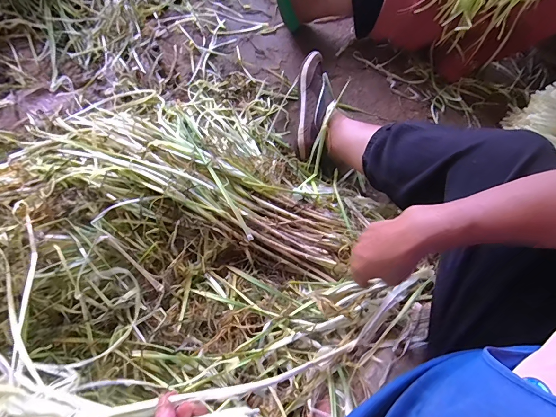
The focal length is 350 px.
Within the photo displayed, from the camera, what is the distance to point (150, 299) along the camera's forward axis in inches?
23.30

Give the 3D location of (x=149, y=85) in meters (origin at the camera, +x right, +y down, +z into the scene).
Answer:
(-0.298, -0.286, 0.849)

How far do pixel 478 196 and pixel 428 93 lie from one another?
2.069 feet

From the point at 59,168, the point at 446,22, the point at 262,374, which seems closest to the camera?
the point at 262,374

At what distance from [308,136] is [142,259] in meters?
0.405

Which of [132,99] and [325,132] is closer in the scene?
[325,132]

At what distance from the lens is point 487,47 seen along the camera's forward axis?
0.837 meters

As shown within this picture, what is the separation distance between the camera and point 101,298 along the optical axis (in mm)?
594

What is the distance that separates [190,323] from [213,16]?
80.4cm

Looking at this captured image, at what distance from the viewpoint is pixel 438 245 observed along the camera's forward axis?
0.374 m

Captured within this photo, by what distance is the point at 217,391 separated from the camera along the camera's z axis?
362mm

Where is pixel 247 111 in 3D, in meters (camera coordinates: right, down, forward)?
(-0.069, -0.224, 0.832)

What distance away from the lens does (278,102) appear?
85.4 cm

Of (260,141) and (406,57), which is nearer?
(260,141)

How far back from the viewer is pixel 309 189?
27.76 inches

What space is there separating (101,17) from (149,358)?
0.836 metres

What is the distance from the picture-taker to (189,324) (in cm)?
56.0

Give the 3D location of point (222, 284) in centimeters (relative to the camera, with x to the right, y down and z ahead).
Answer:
(-9.0, 12.6, 58.9)

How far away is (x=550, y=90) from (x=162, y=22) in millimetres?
912

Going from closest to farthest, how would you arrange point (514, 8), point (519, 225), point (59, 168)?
point (519, 225)
point (59, 168)
point (514, 8)

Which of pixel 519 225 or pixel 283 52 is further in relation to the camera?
pixel 283 52

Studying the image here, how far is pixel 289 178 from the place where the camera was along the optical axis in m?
0.729

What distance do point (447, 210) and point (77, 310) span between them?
0.578 m
